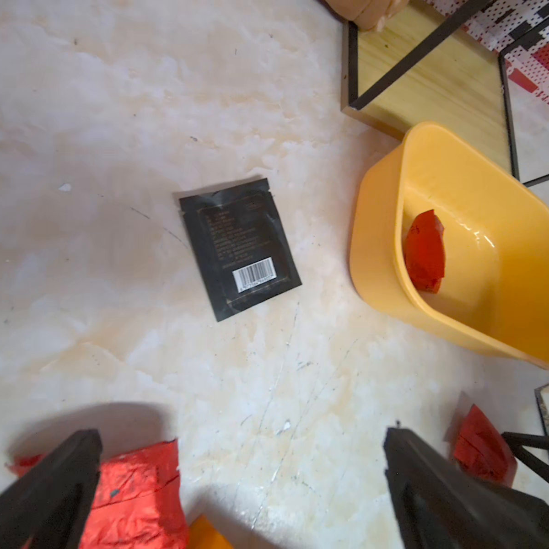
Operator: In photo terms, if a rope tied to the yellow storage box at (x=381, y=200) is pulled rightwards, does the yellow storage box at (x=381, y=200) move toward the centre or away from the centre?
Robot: away from the centre
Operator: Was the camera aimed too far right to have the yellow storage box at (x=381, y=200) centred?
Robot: no
